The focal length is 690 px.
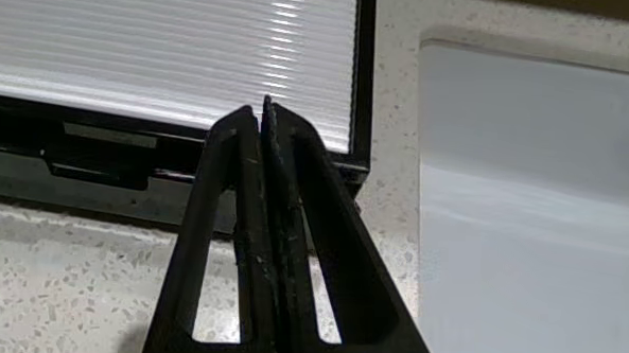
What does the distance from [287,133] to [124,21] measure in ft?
0.653

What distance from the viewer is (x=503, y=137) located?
0.489 m

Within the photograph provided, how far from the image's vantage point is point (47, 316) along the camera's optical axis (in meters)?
0.287

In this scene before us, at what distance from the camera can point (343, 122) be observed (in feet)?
0.944

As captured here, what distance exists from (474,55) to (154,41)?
0.710 ft

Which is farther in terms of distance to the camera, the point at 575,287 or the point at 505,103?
the point at 575,287

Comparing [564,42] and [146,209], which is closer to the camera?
[146,209]

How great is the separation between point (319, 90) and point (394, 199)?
8.9cm

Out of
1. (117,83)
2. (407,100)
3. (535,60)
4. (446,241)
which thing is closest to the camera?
(117,83)

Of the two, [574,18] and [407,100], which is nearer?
[407,100]

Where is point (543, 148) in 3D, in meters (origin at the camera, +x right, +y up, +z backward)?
(0.151, 0.019, -0.498)

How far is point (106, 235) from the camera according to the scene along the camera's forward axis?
31.2 cm

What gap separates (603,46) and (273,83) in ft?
0.782

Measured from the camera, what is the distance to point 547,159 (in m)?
0.506

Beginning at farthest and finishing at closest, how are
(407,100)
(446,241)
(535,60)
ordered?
(446,241) → (535,60) → (407,100)

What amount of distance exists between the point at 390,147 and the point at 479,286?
0.166 meters

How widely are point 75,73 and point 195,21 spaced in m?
0.058

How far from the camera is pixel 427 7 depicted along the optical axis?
426 mm

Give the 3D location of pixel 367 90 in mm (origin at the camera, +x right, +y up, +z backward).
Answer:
(21, 36, -298)

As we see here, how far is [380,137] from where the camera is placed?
376 mm

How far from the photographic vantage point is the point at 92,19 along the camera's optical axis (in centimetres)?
28.7

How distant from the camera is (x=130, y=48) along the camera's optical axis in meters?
0.284

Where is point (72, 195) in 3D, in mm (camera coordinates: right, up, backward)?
(-105, -8, -289)
